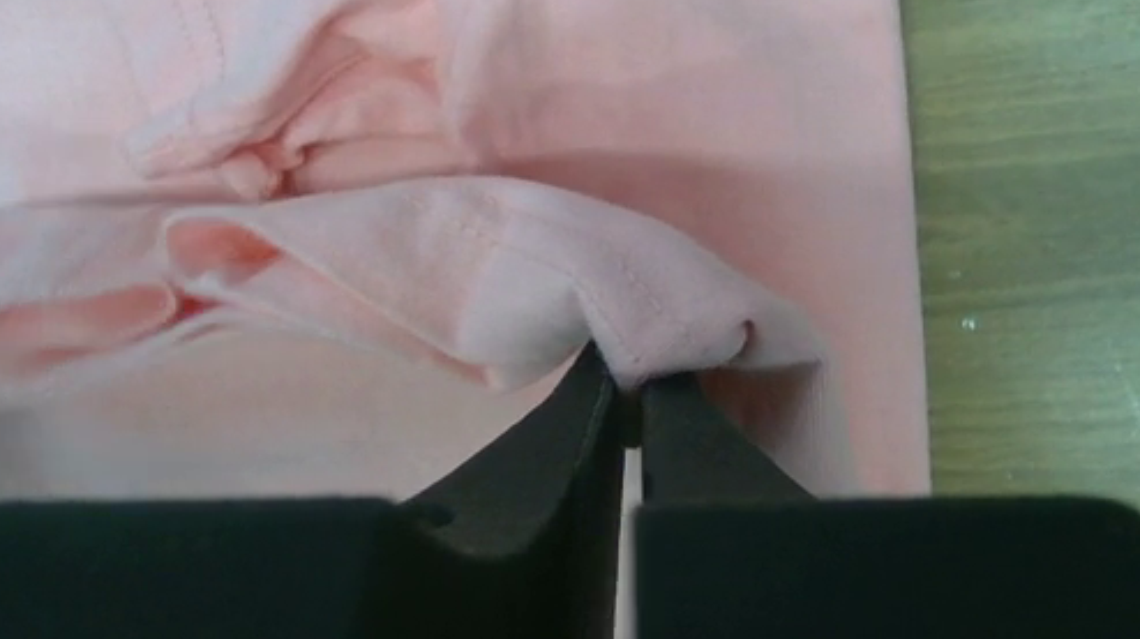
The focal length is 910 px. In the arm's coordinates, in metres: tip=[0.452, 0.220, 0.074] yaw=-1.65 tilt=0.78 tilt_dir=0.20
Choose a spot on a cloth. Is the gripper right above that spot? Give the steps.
Cloth: pixel (421, 31)
Where the gripper would land: (705, 286)
Gap right in the image: about -0.059 m
Gap up in the image: about 0.056 m
Image right, in the arm's axes = (cos(yaw), sin(yaw)) = (cos(-1.65), sin(-1.65)) = (-0.079, -0.997)
Image up, in the arm's axes = (-sin(yaw), cos(yaw)) = (0.997, -0.079)
Move = gap right * image right + gap up * image up = -0.059 * (-0.079, -0.997) + 0.056 * (0.997, -0.079) = (0.060, 0.054) m
Target = tip + move = (0.452, 0.220) + (0.060, 0.054) = (0.512, 0.274) m
Length of the move = sqrt(0.060^2 + 0.054^2) = 0.081 m
Lined up (within 0.02 m)? 0.081 >= 0.02, so no
